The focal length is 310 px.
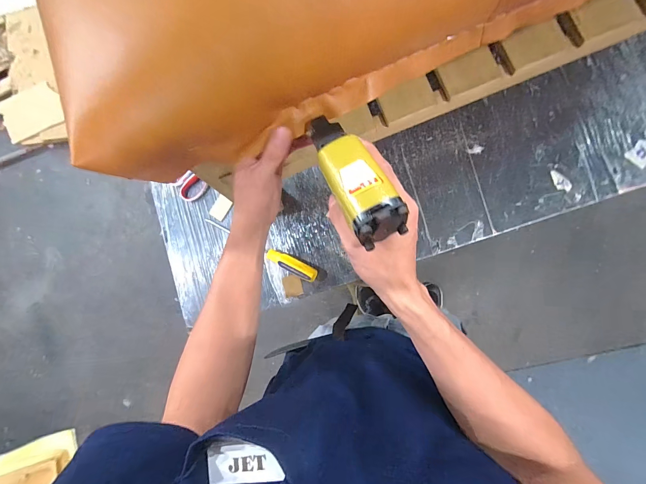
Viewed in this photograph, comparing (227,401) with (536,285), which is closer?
(227,401)

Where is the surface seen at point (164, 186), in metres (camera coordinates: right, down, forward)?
(-0.374, -0.130, 0.731)

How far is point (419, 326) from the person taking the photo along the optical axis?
0.295m

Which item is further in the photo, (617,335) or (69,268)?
(69,268)

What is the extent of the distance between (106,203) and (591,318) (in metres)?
2.304

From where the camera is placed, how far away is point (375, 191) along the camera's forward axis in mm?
241

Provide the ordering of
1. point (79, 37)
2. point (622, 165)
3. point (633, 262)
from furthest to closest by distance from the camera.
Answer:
point (633, 262), point (622, 165), point (79, 37)

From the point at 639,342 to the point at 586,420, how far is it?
1.534 feet

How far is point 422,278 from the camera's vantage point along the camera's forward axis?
128.9 centimetres

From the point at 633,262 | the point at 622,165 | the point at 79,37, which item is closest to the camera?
the point at 79,37

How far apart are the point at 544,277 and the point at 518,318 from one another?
194 mm

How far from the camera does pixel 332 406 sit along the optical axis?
0.265m

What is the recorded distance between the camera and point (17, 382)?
5.384ft

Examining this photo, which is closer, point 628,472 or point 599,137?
point 599,137

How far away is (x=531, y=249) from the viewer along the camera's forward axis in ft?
4.068

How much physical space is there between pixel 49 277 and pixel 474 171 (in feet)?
6.796

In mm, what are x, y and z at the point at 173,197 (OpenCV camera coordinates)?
(-349, -105, 726)

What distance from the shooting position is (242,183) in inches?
13.92

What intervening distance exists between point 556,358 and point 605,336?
19.8 centimetres

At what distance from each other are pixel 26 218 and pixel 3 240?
173 millimetres

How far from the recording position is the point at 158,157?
319 millimetres

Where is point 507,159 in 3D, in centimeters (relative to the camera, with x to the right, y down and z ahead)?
(36.4, -16.4, 61.1)

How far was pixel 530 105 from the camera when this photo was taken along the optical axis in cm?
60.7
